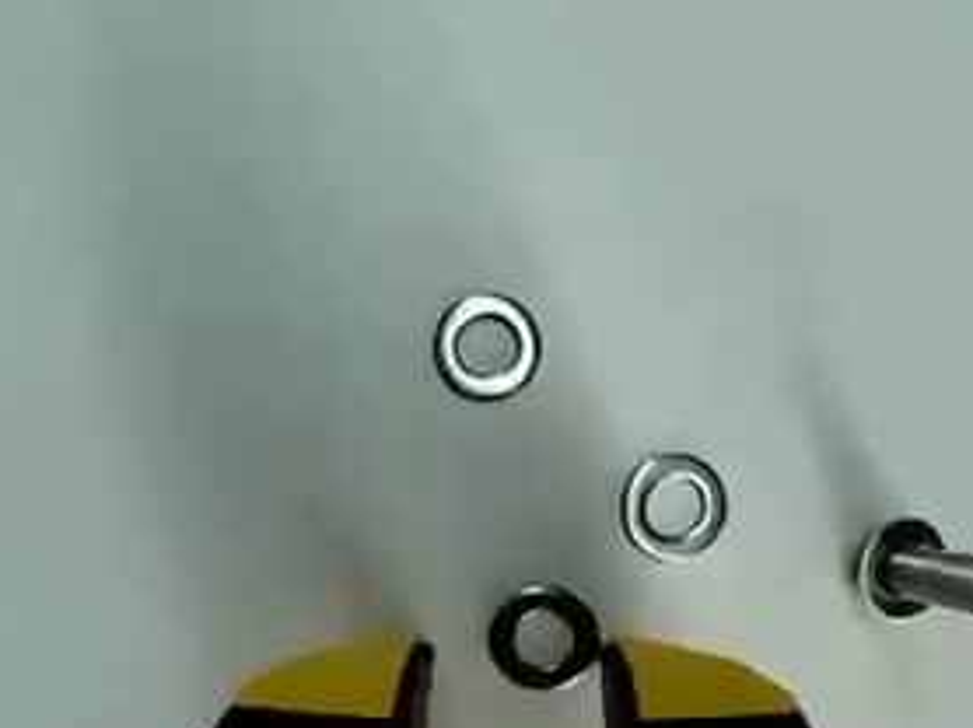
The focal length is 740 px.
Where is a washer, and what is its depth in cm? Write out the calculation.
Position in the image: (481, 309)
Endpoints: (486, 295), (486, 400)
Size in pixels = 400 - 295 = 105 px
Real size ≈ 1.9 cm
Distance = focal length · real size / size in pixels = 740 · 1.9 / 105 = 13.4 cm
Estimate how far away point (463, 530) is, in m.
0.13
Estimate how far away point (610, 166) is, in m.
0.14
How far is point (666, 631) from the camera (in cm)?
12.4
